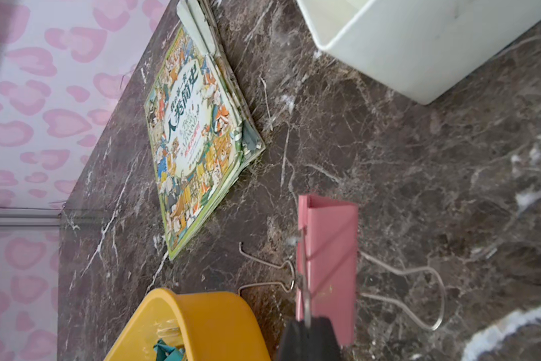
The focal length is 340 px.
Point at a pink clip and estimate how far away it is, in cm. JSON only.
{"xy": [327, 256], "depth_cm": 9.2}
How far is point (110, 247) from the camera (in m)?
0.518
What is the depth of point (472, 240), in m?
0.166
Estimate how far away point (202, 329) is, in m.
0.221
